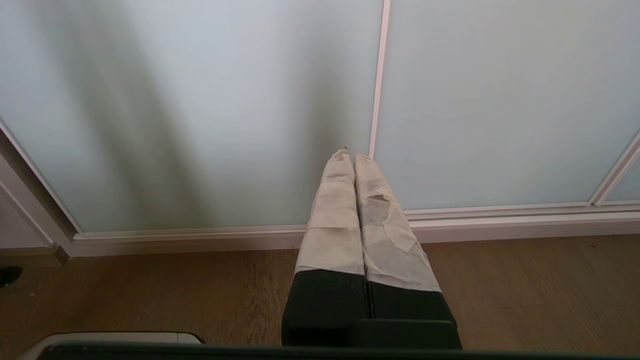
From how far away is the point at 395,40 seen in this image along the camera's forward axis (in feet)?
1.91

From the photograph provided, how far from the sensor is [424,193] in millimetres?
833

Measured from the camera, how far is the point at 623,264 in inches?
33.99

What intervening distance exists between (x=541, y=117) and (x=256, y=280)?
2.577 feet

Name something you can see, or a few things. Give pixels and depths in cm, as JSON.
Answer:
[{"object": "floor", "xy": [200, 290], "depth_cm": 84.7}]

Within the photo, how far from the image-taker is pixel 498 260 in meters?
0.87

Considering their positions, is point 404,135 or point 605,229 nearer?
point 404,135

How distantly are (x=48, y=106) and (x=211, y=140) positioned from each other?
32.1 centimetres

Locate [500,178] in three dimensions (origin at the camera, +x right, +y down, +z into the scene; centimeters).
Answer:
(44.2, -1.2, 80.4)

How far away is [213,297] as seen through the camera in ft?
2.74

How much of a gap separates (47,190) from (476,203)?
3.562 feet

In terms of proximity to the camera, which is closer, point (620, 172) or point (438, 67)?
point (438, 67)

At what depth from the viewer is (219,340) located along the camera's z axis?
755 millimetres

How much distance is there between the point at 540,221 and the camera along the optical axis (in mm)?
875

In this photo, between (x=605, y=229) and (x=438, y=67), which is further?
(x=605, y=229)

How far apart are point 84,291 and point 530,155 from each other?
3.868 feet

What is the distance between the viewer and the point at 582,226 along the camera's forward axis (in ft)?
2.97

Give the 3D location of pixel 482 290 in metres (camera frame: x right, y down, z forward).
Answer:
(0.405, 0.274, 0.819)
